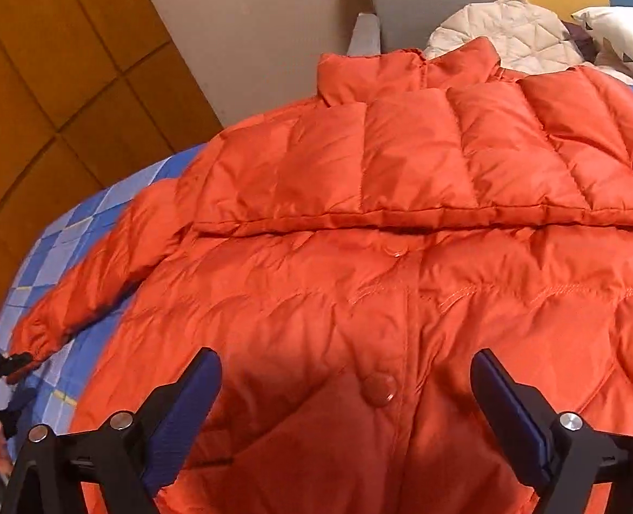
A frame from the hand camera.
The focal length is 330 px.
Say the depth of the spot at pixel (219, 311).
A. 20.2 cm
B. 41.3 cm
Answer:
A. 20.2 cm
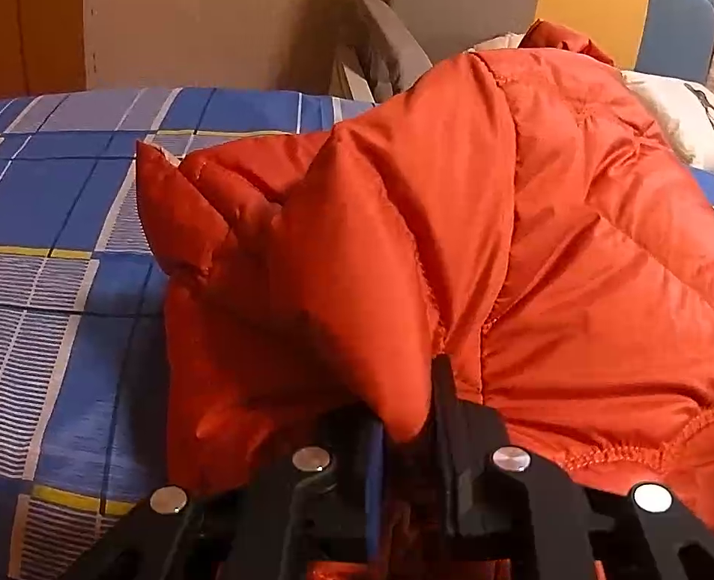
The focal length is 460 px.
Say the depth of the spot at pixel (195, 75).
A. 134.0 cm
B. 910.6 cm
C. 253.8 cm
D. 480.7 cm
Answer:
A. 134.0 cm
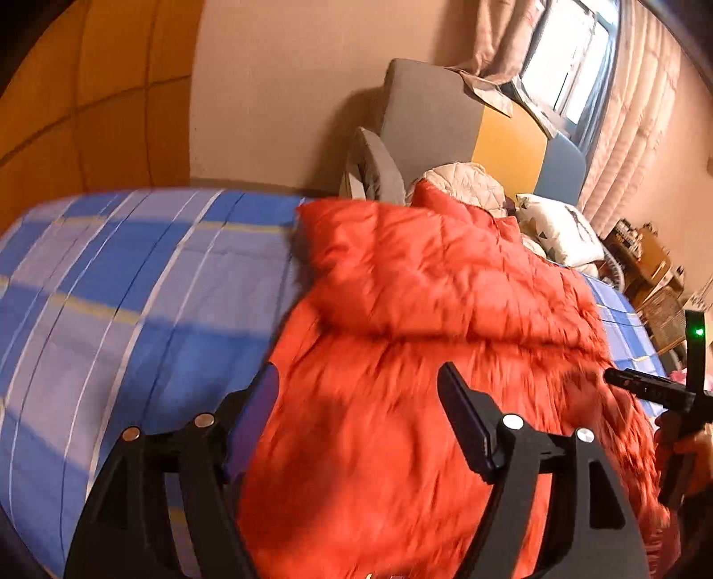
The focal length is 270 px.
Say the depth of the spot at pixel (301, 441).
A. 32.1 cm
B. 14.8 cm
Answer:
B. 14.8 cm
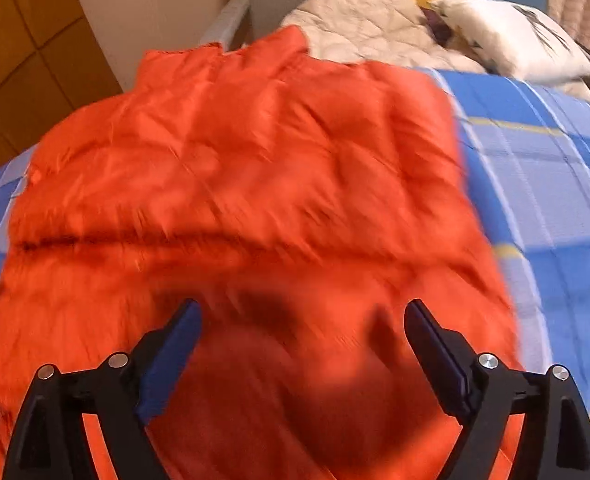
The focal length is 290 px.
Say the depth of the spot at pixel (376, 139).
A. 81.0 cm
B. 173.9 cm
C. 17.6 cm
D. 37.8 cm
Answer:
C. 17.6 cm
